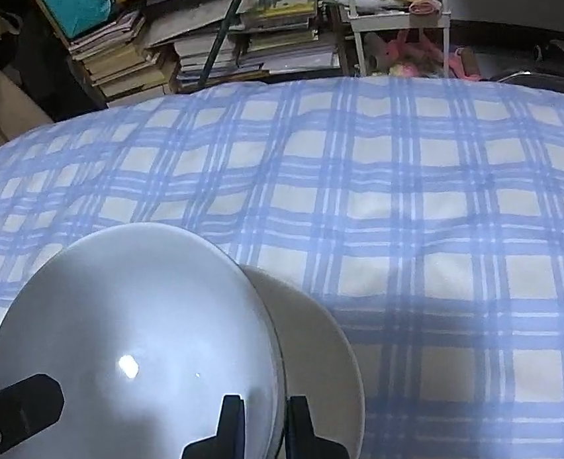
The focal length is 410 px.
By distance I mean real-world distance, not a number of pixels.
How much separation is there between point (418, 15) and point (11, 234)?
69.3cm

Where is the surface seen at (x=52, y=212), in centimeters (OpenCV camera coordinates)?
(-21.7, -2.4, 34.8)

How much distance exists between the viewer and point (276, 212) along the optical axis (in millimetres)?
271

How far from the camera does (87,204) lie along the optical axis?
0.320 m

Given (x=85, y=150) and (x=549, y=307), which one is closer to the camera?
(x=549, y=307)

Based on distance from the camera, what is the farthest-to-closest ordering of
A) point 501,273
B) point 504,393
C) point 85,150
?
point 85,150
point 501,273
point 504,393

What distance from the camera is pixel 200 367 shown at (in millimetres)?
142

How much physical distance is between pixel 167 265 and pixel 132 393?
0.056 meters

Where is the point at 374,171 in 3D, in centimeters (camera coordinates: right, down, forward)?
(6.4, -4.1, 28.0)

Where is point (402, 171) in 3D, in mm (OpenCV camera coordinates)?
(84, -43, 276)

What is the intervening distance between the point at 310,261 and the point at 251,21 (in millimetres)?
848

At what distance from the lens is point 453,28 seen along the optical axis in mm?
1065

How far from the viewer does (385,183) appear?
0.893ft

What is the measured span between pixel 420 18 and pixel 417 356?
0.700m

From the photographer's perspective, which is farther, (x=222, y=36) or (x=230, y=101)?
(x=222, y=36)

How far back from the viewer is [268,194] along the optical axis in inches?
11.09

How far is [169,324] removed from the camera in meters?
0.145

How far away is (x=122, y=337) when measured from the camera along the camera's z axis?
147 millimetres

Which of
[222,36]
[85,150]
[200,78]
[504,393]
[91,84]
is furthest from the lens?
[91,84]

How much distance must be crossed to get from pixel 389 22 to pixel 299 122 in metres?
0.519

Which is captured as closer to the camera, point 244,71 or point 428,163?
point 428,163

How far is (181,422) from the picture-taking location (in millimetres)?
139

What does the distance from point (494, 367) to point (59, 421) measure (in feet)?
0.666
